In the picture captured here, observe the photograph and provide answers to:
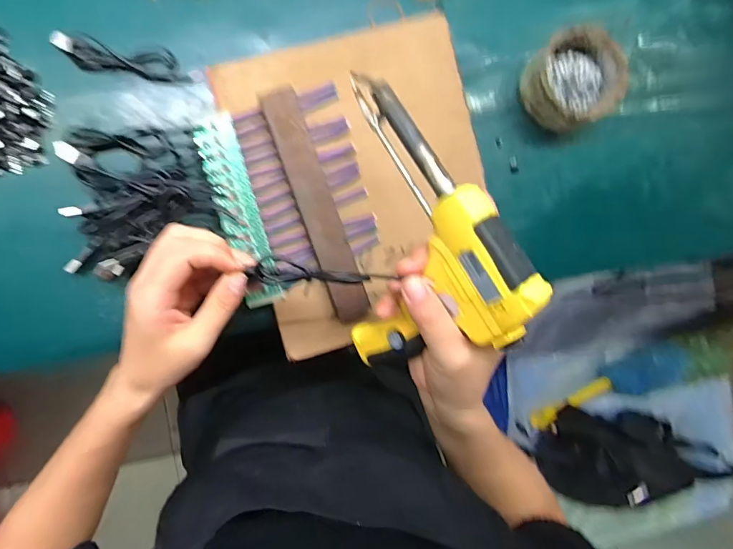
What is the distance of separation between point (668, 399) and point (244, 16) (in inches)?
39.01

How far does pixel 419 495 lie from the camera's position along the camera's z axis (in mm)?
285

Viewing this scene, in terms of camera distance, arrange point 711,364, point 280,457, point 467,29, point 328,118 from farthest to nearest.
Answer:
1. point 711,364
2. point 467,29
3. point 328,118
4. point 280,457

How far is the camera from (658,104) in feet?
1.534

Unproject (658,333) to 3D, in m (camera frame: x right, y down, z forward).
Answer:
(0.561, 0.115, 0.874)

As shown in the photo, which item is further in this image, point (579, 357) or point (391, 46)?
point (579, 357)

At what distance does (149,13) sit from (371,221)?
0.262 m

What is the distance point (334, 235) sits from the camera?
343mm

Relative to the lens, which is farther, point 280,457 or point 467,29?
point 467,29

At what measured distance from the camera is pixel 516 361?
83.2 centimetres

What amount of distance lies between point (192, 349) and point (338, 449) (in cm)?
15.3

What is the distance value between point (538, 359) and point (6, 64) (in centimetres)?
87.5

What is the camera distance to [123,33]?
32.7cm

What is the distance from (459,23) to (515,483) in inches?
16.53

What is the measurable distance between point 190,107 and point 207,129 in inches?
1.32

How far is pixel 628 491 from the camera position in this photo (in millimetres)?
801

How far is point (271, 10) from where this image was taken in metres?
0.359

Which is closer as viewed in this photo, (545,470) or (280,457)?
(280,457)

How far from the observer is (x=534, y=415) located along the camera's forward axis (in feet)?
2.718

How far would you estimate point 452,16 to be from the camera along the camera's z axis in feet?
1.327

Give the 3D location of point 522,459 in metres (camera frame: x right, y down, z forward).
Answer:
(0.138, 0.167, 0.391)

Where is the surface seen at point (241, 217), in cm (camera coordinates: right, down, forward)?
(-10.8, -4.9, 34.1)

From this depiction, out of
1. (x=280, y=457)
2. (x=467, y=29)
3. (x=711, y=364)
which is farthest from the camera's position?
(x=711, y=364)
